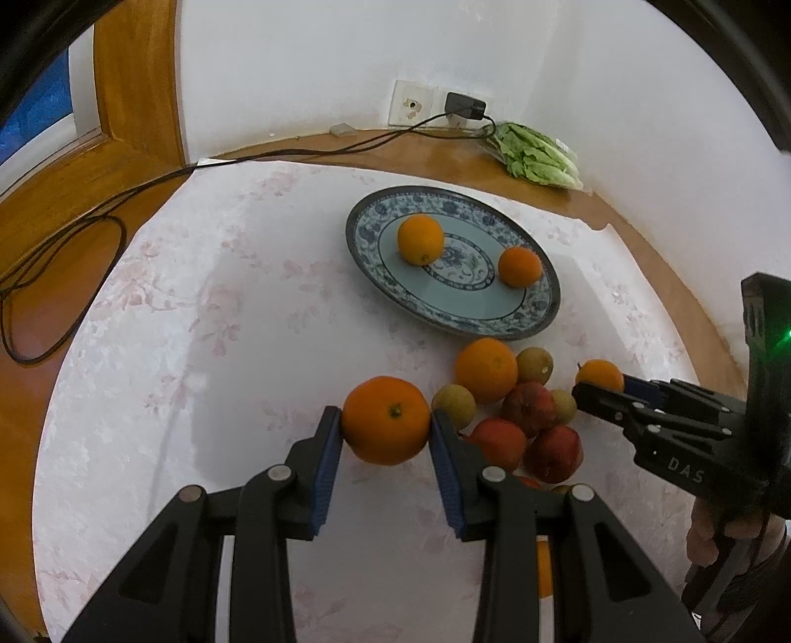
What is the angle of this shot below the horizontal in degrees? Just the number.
50
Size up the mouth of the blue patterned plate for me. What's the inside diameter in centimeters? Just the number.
16.3
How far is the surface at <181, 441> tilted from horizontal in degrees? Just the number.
0
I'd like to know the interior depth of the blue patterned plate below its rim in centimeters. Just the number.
1.4
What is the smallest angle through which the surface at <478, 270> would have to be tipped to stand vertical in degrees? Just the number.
89
